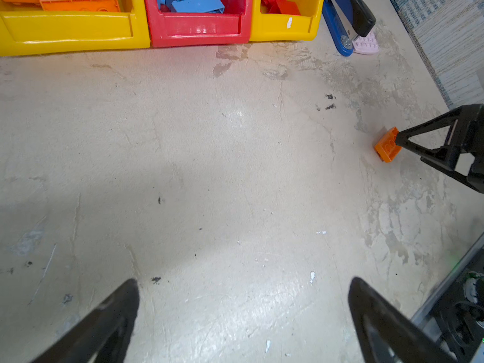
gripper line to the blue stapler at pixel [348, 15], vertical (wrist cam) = up: 14 centimetres
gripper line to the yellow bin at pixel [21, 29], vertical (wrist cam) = up: 10 centimetres
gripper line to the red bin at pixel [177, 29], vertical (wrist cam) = up: 10 centimetres
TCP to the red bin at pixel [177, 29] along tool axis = 20 centimetres
